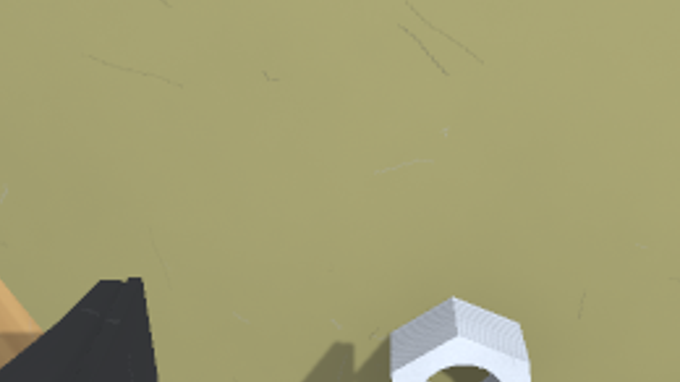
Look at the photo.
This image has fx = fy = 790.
Given 90 mm, is the spot at pixel (x=479, y=74) nearer the camera than that? No
How far from the spot at pixel (x=563, y=380) is the spot at pixel (x=676, y=265), in mm? Around 49 mm
If you stretched a string from the spot at pixel (x=668, y=61) straight to the spot at pixel (x=479, y=74), how long would it be, in mm? Around 47 mm
Camera distance of the spot at pixel (x=563, y=380), in mm? Around 240 mm
i need the depth for the spot at pixel (x=668, y=61)
[mm] Around 199 mm
